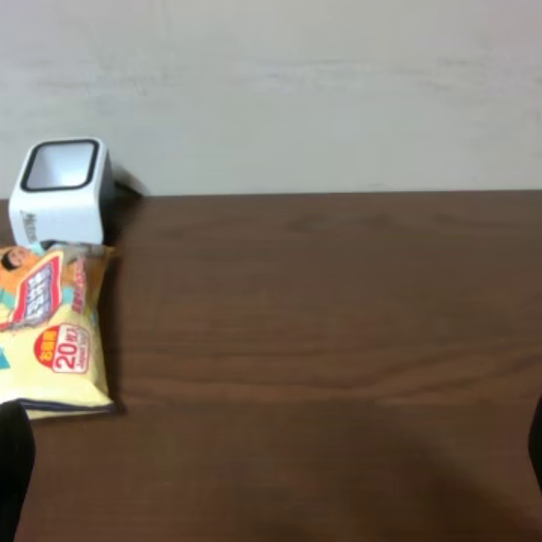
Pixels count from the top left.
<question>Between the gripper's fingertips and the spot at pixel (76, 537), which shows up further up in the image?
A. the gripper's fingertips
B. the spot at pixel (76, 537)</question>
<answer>A. the gripper's fingertips</answer>
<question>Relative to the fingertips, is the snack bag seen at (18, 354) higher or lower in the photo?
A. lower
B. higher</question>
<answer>B. higher</answer>
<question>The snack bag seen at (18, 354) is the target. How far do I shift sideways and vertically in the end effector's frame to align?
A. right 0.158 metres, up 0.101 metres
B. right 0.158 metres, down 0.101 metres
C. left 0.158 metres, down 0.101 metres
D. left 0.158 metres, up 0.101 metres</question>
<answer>C. left 0.158 metres, down 0.101 metres</answer>
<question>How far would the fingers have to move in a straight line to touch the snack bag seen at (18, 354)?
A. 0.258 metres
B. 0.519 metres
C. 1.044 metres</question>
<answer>A. 0.258 metres</answer>
